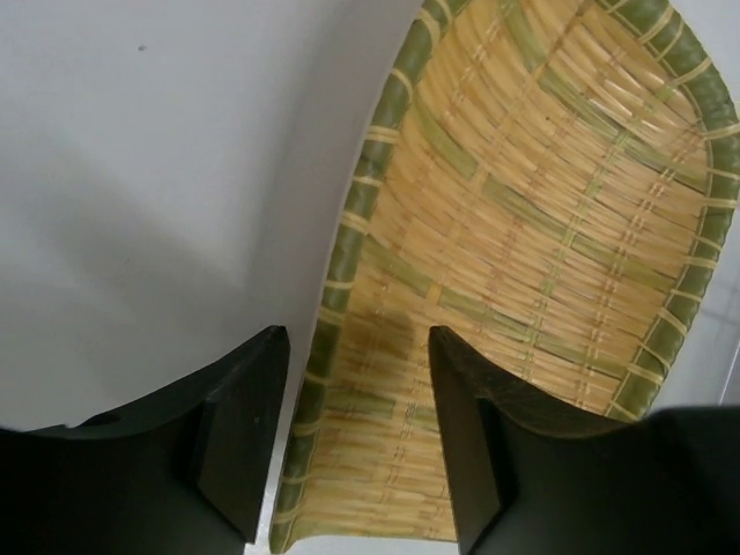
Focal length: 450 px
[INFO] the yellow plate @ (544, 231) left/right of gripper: right
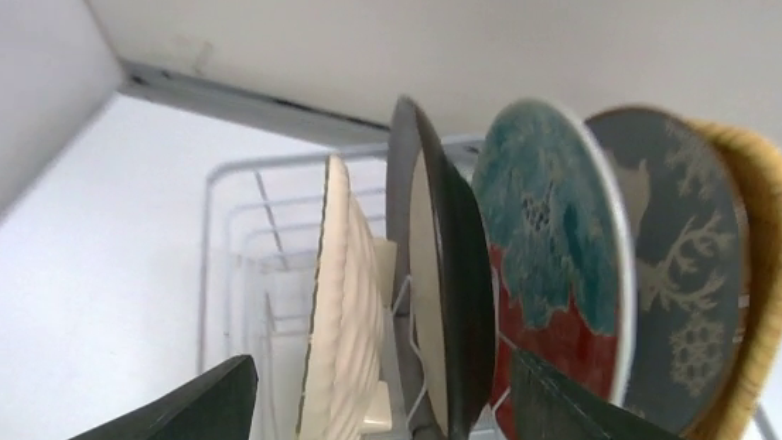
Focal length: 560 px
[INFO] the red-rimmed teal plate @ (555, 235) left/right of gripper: right
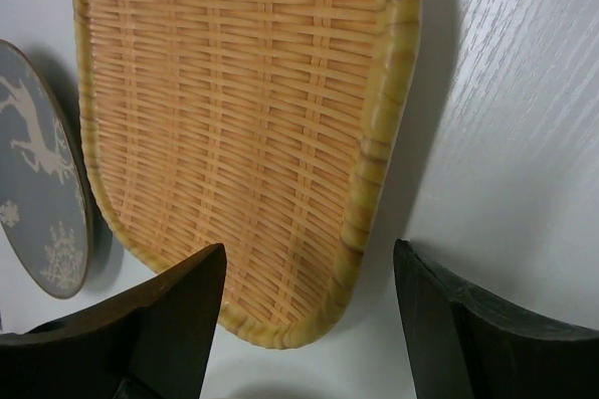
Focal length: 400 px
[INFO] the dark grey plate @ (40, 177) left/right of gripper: left
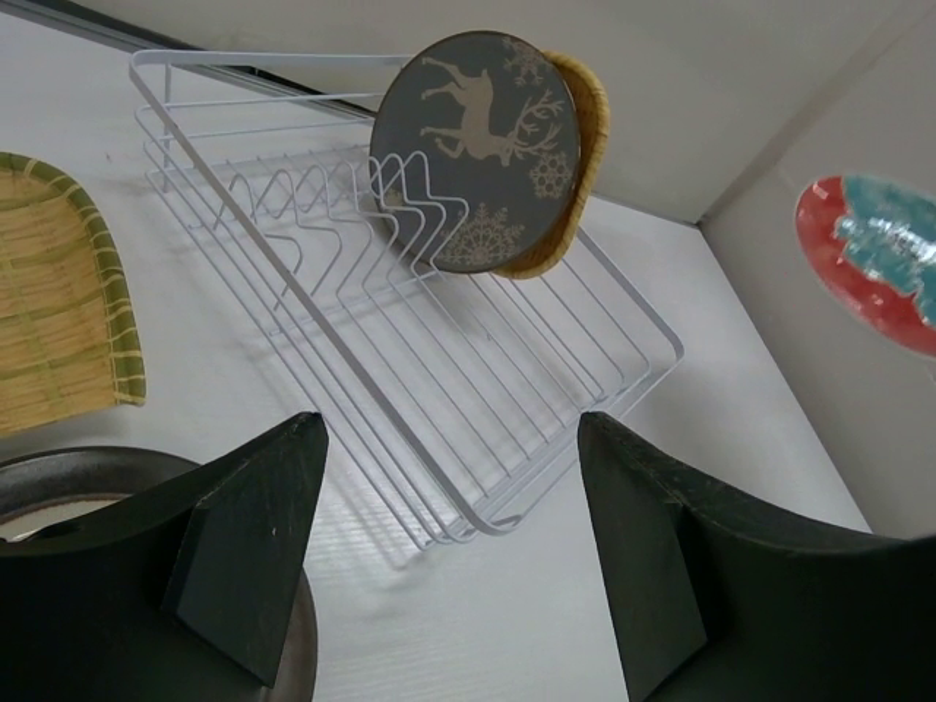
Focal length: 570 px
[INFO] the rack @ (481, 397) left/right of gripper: right
